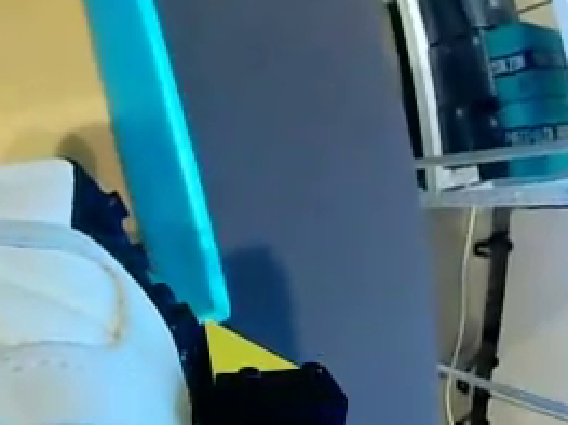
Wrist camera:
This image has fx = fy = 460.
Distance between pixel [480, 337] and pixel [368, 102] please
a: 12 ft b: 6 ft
b
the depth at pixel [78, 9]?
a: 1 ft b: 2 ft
a
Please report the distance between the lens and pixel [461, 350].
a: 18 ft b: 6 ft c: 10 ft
b
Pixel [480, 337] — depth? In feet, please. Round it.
6 ft.
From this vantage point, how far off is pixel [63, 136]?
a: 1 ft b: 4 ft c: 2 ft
a
